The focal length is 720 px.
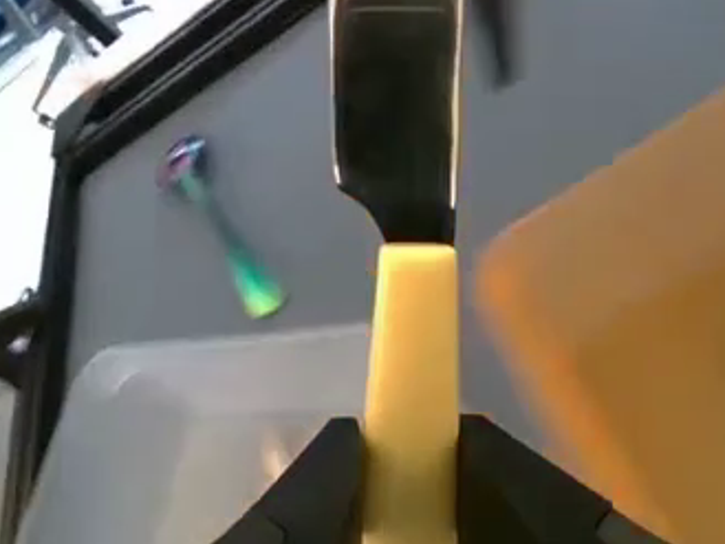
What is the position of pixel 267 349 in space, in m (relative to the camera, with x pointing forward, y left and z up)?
(0.284, 0.038, -0.031)

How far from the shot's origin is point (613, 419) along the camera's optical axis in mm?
256

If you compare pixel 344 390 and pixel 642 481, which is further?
pixel 344 390

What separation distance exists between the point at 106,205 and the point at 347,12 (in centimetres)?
47.9

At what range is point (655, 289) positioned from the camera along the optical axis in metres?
0.266

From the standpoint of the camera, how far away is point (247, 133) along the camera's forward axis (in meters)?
0.481

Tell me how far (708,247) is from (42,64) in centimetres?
321.1

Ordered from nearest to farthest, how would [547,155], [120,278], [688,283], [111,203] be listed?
1. [688,283]
2. [547,155]
3. [120,278]
4. [111,203]

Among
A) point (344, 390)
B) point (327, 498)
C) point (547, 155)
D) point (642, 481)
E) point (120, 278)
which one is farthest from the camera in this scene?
point (120, 278)

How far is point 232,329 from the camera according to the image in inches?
15.46

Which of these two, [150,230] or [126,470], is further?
[150,230]

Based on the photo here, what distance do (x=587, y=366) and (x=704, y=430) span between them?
4.6 cm

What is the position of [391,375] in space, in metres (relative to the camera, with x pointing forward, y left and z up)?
(0.096, -0.004, -0.014)

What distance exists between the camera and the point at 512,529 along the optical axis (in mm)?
74

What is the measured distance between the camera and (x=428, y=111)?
0.321ft

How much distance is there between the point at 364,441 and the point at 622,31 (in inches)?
12.38

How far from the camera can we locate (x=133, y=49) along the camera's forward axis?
61.4 centimetres

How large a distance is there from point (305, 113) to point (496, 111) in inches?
5.44

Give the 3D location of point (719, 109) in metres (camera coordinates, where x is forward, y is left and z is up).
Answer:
(0.219, -0.106, 0.048)

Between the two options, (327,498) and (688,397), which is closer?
(327,498)

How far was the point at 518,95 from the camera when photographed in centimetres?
36.5

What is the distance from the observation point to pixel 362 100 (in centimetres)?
9.8

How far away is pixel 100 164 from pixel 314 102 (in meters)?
0.218
